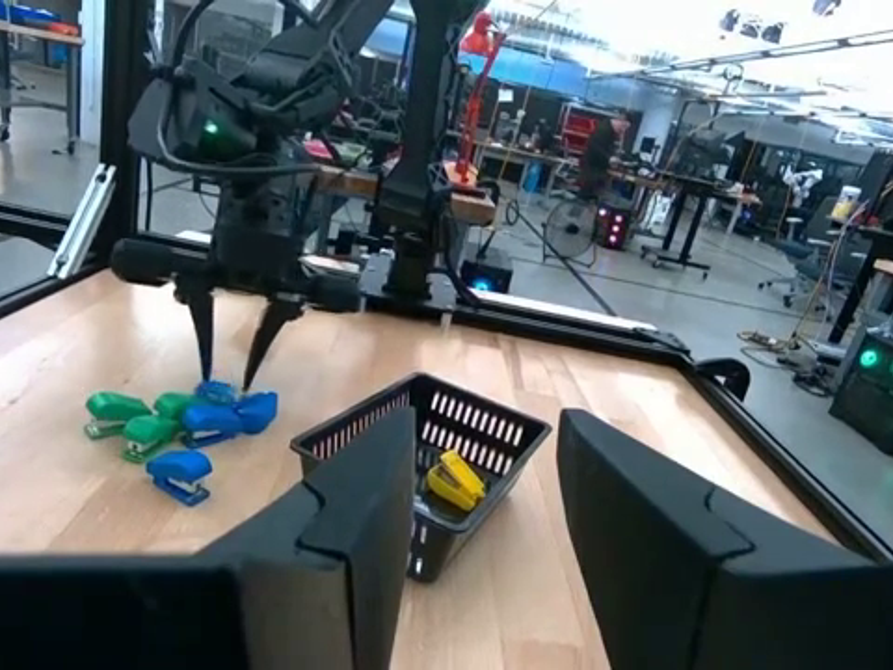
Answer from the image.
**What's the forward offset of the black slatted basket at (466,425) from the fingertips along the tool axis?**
About 306 millimetres along the axis.

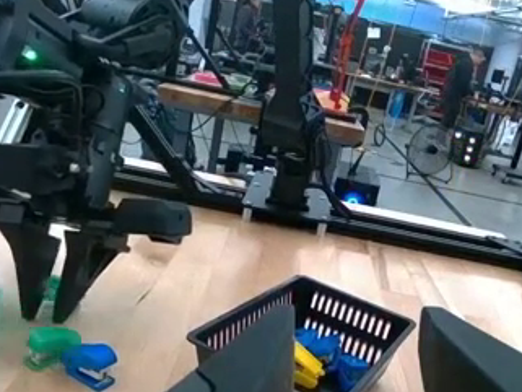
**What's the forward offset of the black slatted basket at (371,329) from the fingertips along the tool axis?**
About 289 millimetres along the axis.

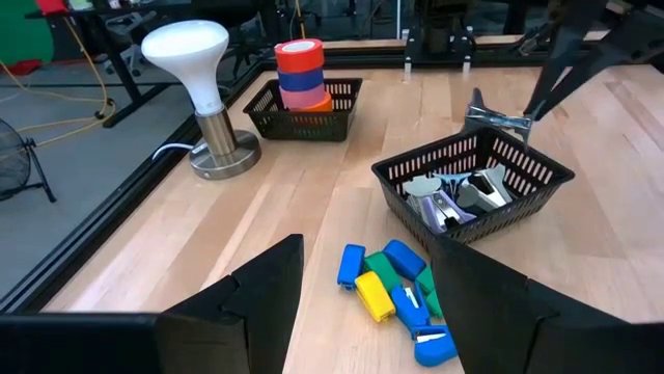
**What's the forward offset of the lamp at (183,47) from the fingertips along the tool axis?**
About 288 millimetres along the axis.

